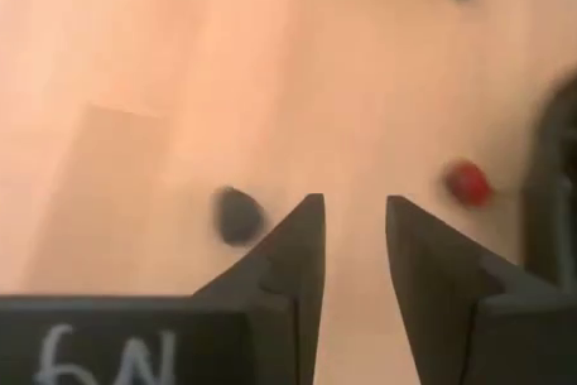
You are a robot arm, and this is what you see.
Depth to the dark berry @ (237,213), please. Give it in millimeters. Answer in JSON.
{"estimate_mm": 198}
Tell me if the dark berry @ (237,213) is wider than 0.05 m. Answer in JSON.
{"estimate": false}
